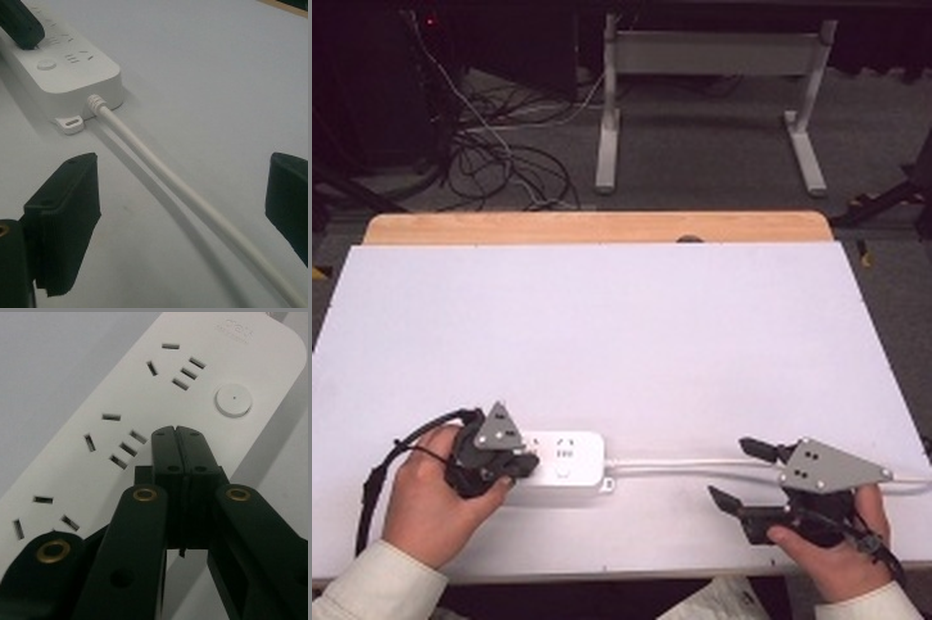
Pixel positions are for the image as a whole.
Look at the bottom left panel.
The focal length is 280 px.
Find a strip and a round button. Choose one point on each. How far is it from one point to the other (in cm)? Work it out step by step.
Strip: pixel (141, 433), depth ≈ 11.4 cm
Round button: pixel (233, 402), depth ≈ 11.4 cm
Offset in the image plane ≈ 3.9 cm
Depth offset = 11.4 − 11.4 = 0.0 cm
Total distance = √(offset in the image plane² + depth offset²) = √(3.9² + 0.0²) = 3.9 cm
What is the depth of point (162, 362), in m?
0.12
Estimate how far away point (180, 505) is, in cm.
8.3
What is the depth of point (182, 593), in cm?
12.5
